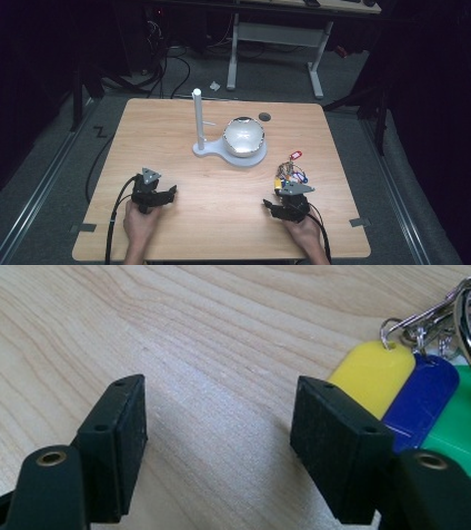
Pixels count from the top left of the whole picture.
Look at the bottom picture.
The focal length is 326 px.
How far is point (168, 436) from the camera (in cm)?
10.9
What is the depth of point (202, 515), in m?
0.097
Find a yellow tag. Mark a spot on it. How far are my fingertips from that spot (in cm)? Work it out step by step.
Where the fingertips would meet: at (219, 409), depth ~ 11.2 cm
Yellow tag: at (371, 372), depth ~ 11.4 cm
Forward = object depth - fingertip depth = 11.4 - 11.2 = 0.2 cm
Right of the fingertips ~ 5.4 cm
Down from the fingertips ~ -1.3 cm
Total distance = sqrt(forward**2 + right**2 + down**2) = sqrt(0.2**2 + 5.4**2 + (-1.3)**2) = 5.6 cm
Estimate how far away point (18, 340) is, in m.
0.129
